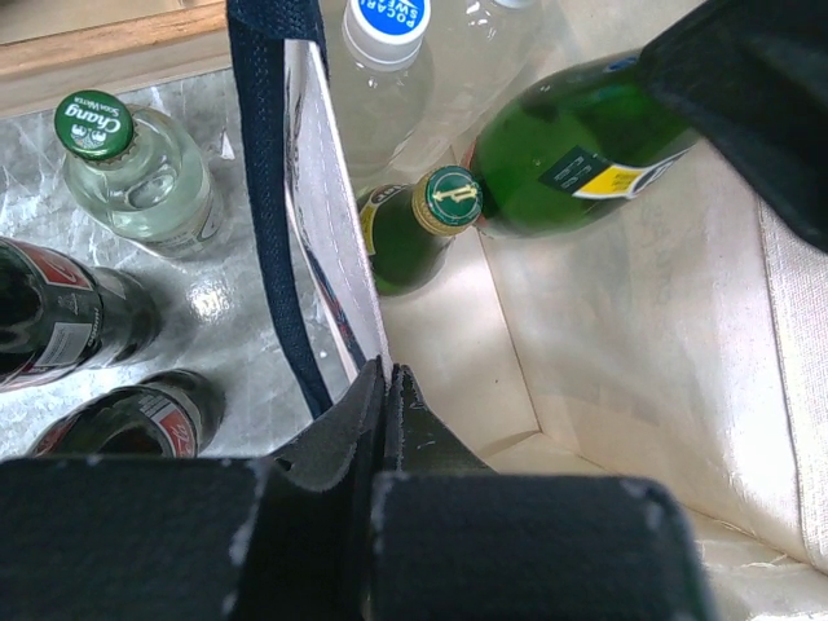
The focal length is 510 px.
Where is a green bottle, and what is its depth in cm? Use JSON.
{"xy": [576, 148], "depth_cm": 18.6}
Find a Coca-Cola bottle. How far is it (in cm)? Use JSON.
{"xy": [70, 316], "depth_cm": 19.9}
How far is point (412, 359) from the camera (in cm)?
39.1
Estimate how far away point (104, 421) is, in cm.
20.1
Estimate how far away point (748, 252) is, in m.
0.18
